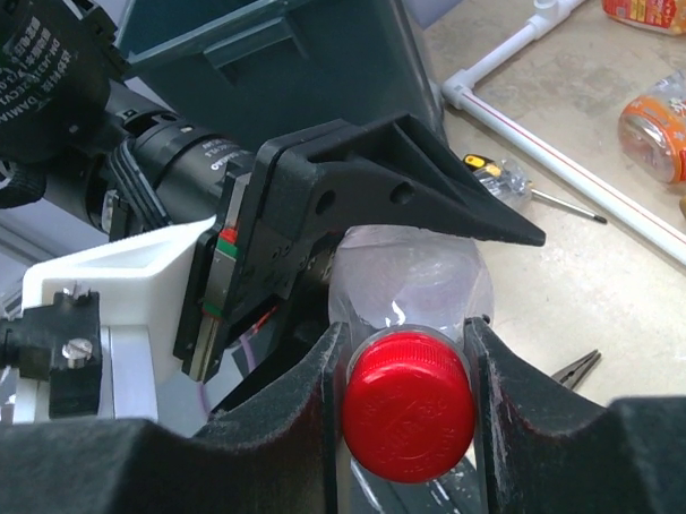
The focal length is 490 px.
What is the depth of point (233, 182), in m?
0.152
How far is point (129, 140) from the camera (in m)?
0.200
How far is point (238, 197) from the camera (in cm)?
15.2
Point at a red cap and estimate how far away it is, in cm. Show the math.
Pixel: (406, 405)
Edges: (408, 331), (408, 482)
Size in the image = 482 - 331 = 151 px
Physical size ≈ 3.5 cm
Depth = focal length · physical size / size in the image = 490 · 3.5 / 151 = 11.4 cm
